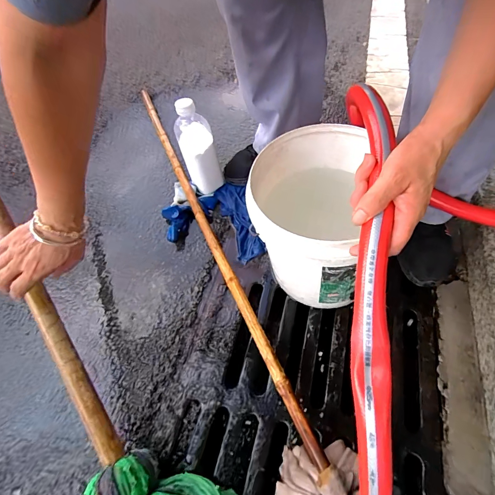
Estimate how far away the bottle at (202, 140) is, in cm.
74.2
